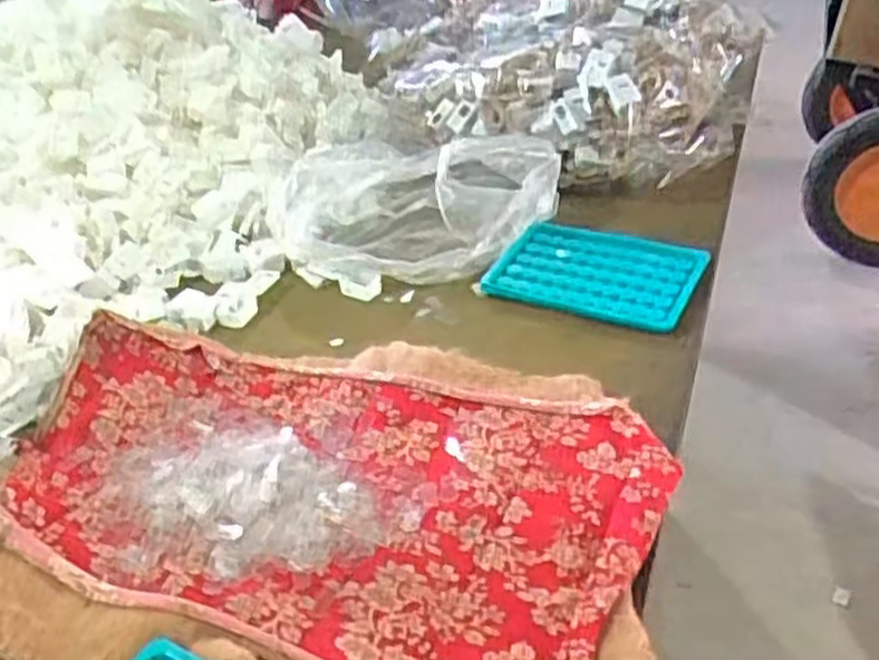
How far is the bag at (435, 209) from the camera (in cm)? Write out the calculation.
Opposite edges: (276, 222), (558, 203)
Physical size ≈ 20.5 cm
Apparent size = sqrt((558 - 276)^2 + (222 - 203)^2) = 283 px
Focal length ≈ 870 px
Depth = focal length * physical size / apparent size = 870 * 20.5 / 283 = 63.0 cm
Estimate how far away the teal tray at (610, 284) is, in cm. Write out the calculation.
Opposite edges: (498, 258), (693, 296)
Physical size ≈ 13.2 cm
Apparent size = sqrt((693 - 498)^2 + (296 - 258)^2) = 199 px
Depth = focal length * physical size / apparent size = 870 * 13.2 / 199 = 57.7 cm
